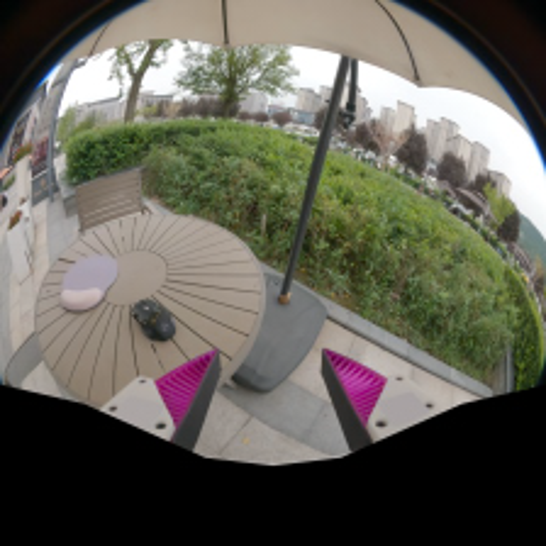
Question: Depth check: which is nearer the camera, the dark computer mouse seen at (154, 320) or the wooden chair seen at (108, 196)?
Answer: Depth-wise, of the dark computer mouse seen at (154, 320) and the wooden chair seen at (108, 196), the nearer is the dark computer mouse.

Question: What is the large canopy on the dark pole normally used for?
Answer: It is an outdoor umbrella, normally used to give shade or shelter from the rain.

Question: From the wooden chair seen at (108, 196), how far is the round wooden slatted table seen at (208, 269)? Give it in centimeters.
Answer: The segment joining the wooden chair seen at (108, 196) and the round wooden slatted table seen at (208, 269) has a length of 101.6 centimetres.

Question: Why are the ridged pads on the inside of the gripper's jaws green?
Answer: They aren't green; the ridged pads are bright pink or magenta.

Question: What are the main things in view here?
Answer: A round table with a computer mouse and a pad on it, a chair, a large umbrella, a green hedge, trees and tall buildings.

Question: Give the depth of the round wooden slatted table seen at (208, 269) relative to the camera. Give it in centimeters.
Answer: Seen from the camera, the round wooden slatted table seen at (208, 269) lies at a depth of 62.0 centimetres.

